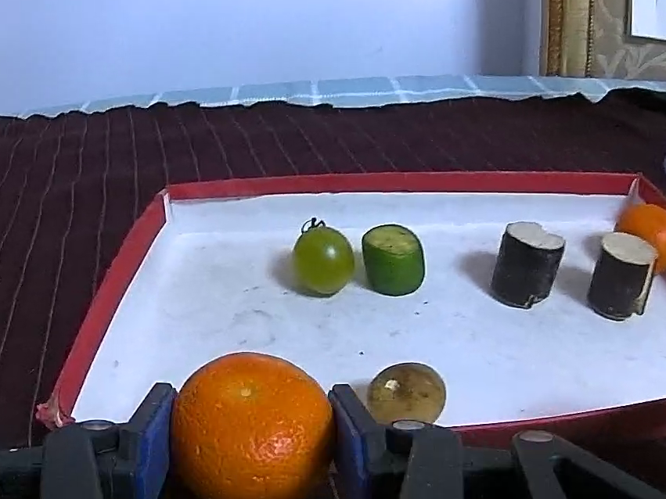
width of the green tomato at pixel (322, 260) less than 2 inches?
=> Yes.
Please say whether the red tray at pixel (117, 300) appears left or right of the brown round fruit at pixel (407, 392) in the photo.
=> Left.
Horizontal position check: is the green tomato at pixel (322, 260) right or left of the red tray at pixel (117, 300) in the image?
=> Right.
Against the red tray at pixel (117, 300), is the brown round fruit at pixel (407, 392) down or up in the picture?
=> Down.
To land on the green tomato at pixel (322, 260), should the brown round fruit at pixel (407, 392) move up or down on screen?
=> Up.
